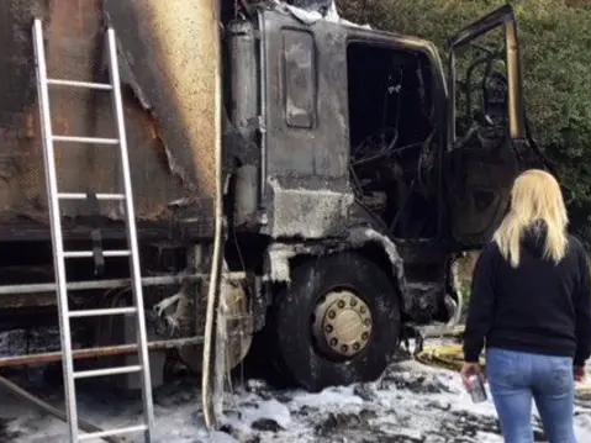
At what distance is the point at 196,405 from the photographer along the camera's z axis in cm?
525

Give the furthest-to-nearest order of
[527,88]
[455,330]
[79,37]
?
[527,88] → [455,330] → [79,37]

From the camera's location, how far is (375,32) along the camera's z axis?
18.9 ft

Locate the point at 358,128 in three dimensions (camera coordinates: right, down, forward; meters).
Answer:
(0.54, -0.79, 6.82)

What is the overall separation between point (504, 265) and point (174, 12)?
2.44 metres

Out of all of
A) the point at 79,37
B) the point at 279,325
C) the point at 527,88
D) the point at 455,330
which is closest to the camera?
the point at 79,37

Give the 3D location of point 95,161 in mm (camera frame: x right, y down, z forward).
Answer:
(-1091, -330, 4291)

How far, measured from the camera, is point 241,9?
512 centimetres

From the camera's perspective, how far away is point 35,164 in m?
4.10

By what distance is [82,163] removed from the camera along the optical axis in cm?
425

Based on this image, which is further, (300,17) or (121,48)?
(300,17)

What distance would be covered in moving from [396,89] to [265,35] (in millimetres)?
1924

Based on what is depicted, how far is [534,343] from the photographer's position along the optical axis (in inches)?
126

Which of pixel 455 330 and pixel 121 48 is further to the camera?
pixel 455 330

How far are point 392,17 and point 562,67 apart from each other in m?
2.86

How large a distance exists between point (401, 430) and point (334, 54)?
2.49 meters

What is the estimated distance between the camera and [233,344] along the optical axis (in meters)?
4.92

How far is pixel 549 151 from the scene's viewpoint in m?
12.8

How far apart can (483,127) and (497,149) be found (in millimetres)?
289

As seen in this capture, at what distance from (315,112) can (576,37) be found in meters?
9.71

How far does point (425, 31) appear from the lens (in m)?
12.2

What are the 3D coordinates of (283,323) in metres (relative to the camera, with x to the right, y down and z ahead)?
(-0.08, 0.68, 5.23)

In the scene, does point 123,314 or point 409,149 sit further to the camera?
point 409,149
